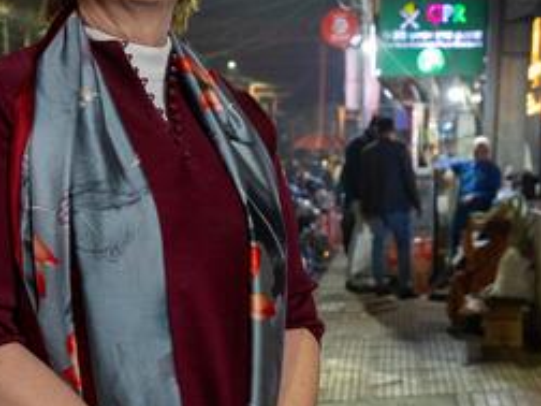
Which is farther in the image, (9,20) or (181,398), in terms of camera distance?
(9,20)

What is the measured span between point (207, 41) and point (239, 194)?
1447 inches

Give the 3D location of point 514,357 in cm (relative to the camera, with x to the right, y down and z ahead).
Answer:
(178, 113, 737)

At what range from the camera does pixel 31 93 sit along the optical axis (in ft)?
4.56

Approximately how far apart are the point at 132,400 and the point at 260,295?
269 mm

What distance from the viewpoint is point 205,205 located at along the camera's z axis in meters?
1.45

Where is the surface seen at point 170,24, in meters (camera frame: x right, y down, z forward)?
(-0.18, -0.32, 1.67)

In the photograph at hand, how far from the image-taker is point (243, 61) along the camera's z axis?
1896 inches

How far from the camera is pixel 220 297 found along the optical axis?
56.8 inches

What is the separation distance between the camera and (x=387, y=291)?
11069 mm

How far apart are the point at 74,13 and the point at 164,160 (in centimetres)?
32

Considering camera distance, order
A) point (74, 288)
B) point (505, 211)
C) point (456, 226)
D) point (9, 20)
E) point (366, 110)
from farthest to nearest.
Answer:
point (9, 20)
point (366, 110)
point (456, 226)
point (505, 211)
point (74, 288)

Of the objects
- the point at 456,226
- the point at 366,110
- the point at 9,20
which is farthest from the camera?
the point at 9,20

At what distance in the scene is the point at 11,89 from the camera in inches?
54.4

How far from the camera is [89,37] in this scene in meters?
1.53

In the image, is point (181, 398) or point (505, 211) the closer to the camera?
point (181, 398)

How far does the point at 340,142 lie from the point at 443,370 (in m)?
27.4

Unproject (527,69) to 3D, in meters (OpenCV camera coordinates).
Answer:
(4.92, -2.59, 18.88)

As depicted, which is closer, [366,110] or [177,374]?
[177,374]

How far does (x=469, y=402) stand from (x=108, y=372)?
520 centimetres

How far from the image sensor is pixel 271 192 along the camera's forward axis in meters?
1.62

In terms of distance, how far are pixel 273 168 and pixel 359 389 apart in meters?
5.29

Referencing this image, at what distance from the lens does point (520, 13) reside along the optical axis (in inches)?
735
